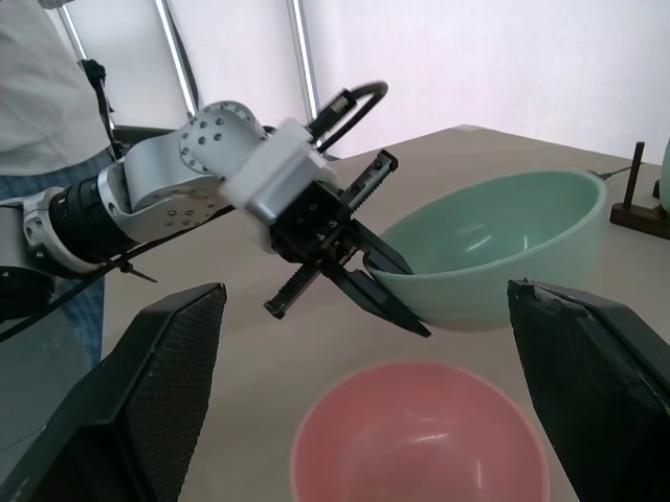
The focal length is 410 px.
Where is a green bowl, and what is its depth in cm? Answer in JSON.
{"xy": [557, 241], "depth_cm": 19.0}
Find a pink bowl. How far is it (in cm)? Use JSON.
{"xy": [403, 431], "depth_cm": 28.7}
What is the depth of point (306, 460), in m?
0.252
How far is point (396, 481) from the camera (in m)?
0.263
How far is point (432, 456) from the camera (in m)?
0.271
